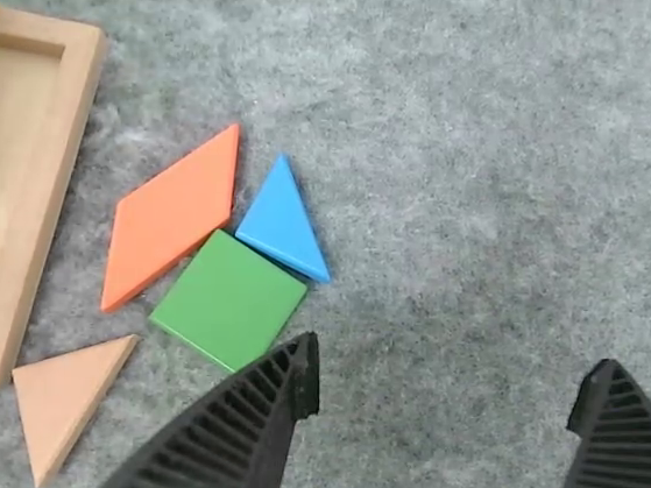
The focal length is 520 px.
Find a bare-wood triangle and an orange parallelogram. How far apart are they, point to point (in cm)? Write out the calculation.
Bare-wood triangle: at (65, 394), depth ≈ 15.4 cm
Orange parallelogram: at (169, 231), depth ≈ 16.9 cm
Gap in the image plane ≈ 5.4 cm
Depth gap = 16.9 - 15.4 = 1.5 cm
Distance = √(gap in the image plane² + depth gap²) = √(5.4² + 1.5²) = 5.6 cm
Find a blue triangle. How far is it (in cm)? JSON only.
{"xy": [281, 223], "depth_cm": 17.5}
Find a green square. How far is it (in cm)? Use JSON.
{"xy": [231, 302], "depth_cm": 16.6}
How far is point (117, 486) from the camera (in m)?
0.079
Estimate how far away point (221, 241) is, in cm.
17.0
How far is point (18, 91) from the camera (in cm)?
17.5
